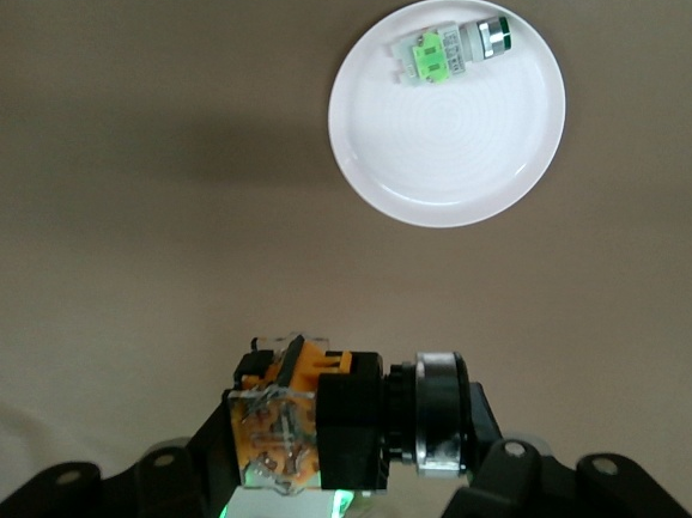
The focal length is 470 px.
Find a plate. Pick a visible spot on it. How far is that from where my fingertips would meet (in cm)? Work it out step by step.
Where the fingertips would meet: at (355, 401), depth ≈ 16.4 cm
Plate: at (445, 153), depth ≈ 39.1 cm
Ahead = object depth - fingertip depth = 39.1 - 16.4 = 22.7 cm
Right of the fingertips ≈ 6.2 cm
Down from the fingertips ≈ -12.6 cm
Total distance = √(ahead² + right² + down²) = √(22.7² + 6.2² + (-12.6)²) = 26.7 cm
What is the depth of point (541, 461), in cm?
10.8
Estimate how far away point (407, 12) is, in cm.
32.7
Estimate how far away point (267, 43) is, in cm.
35.2
